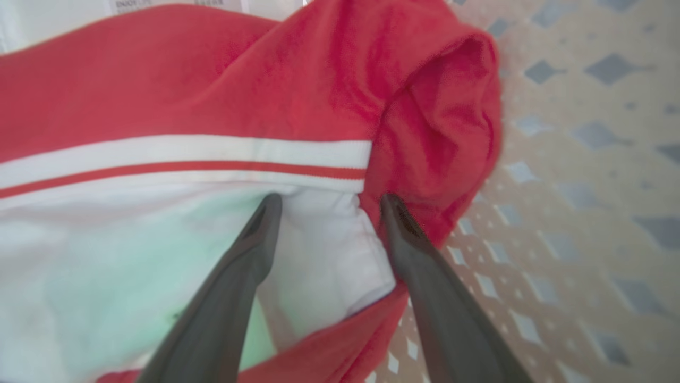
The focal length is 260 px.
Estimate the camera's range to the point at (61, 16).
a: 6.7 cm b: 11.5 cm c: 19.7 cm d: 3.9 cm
b
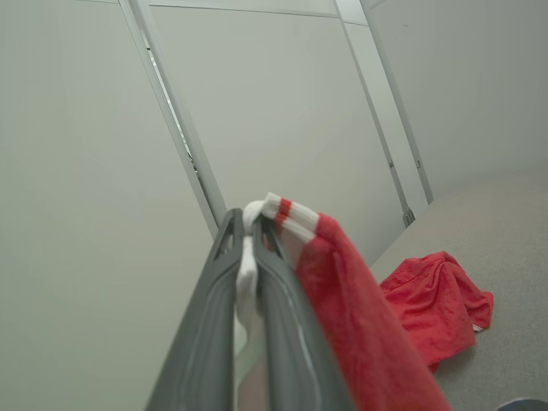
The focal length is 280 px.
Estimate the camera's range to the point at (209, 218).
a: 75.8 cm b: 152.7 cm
a
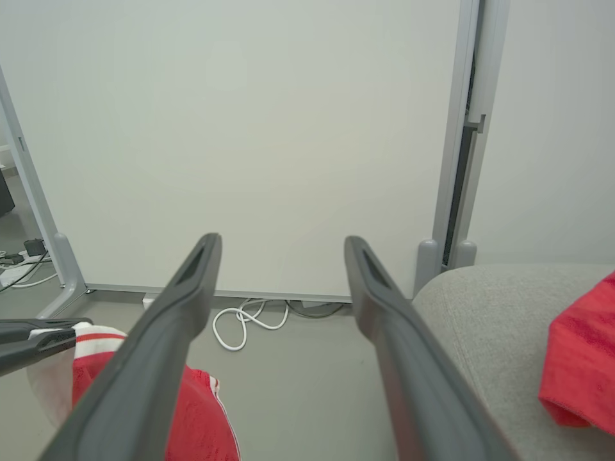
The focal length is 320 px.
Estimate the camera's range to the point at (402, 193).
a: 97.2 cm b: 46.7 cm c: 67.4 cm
c
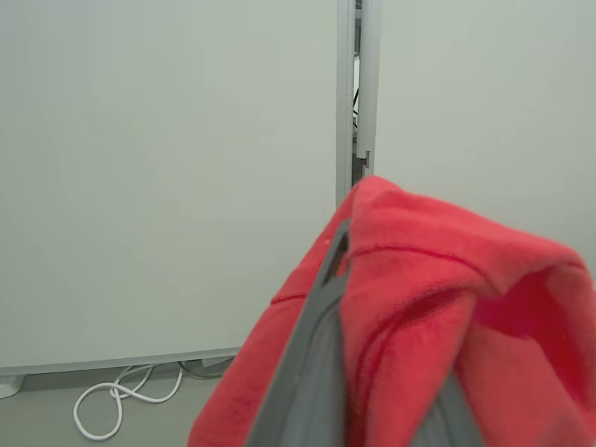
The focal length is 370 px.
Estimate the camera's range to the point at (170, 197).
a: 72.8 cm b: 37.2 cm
a
